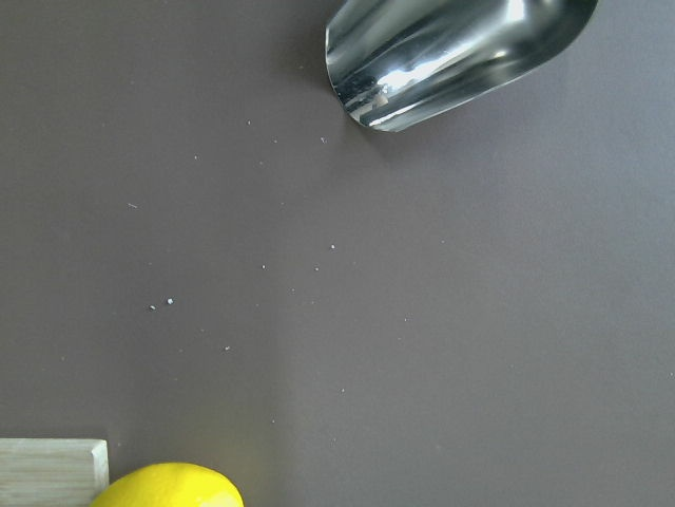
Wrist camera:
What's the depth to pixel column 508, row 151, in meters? I'd estimate 0.289 meters.
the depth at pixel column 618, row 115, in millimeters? It's 287 millimeters away.
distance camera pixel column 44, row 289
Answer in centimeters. 29.6 centimeters from the camera.
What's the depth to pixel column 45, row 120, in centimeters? Around 28.9 centimeters.
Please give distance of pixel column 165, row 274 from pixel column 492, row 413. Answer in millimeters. Close to 217 millimeters.
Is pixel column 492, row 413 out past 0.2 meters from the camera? yes
